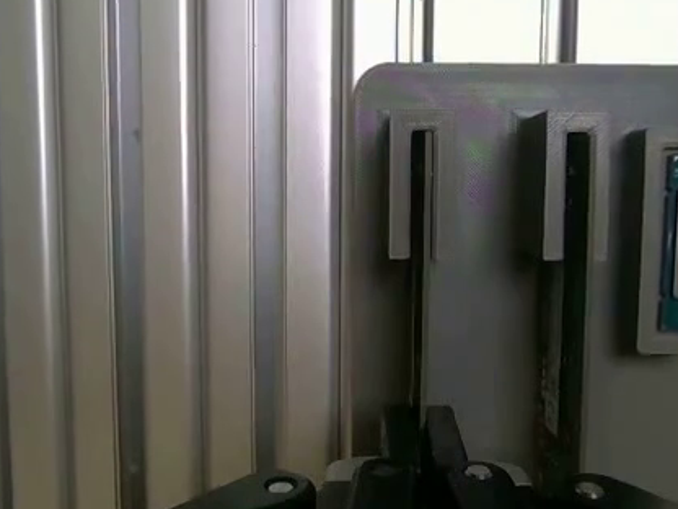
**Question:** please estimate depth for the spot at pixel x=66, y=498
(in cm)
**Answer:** 19.0 centimeters

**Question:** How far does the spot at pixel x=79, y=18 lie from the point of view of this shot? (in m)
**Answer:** 0.178 meters

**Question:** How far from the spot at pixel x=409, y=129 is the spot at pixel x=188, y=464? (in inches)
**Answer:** 4.5 inches

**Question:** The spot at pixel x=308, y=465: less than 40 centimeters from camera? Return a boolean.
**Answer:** true

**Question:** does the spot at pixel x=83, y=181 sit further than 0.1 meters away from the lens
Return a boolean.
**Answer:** true

